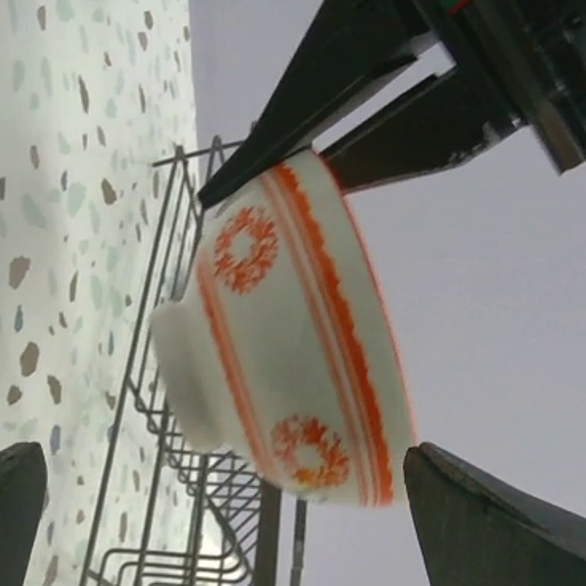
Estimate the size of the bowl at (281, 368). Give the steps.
Real size: about 9.0 cm
Edges: (231, 195), (317, 499)
Size in pixels = sqrt((317 - 231)^2 + (499 - 195)^2) = 316 px
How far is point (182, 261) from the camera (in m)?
0.553
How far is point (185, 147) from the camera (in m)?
0.556
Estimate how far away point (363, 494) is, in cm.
17.4
